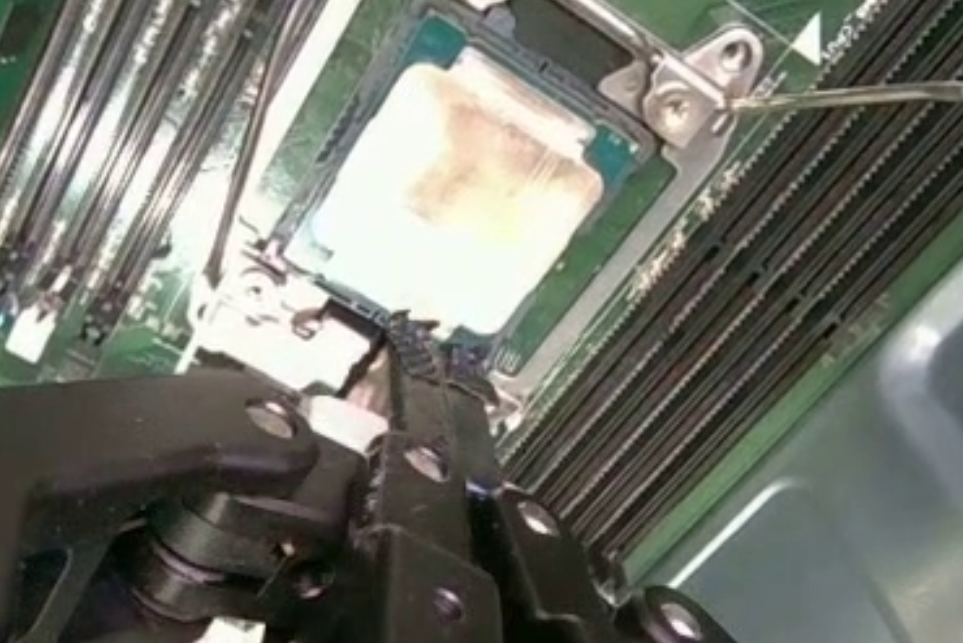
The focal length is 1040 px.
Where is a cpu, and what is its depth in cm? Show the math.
Location: (446, 180)
Opposite edges: (387, 306), (527, 96)
Size in pixels = sqrt((527 - 387)^2 + (306 - 96)^2) = 252 px
True size ≈ 4.6 cm
Depth = focal length * true size / size in pixels = 1040 * 4.6 / 252 = 19.0 cm
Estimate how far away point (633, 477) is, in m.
0.23
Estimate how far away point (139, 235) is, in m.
0.20
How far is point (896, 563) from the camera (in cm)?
18.2
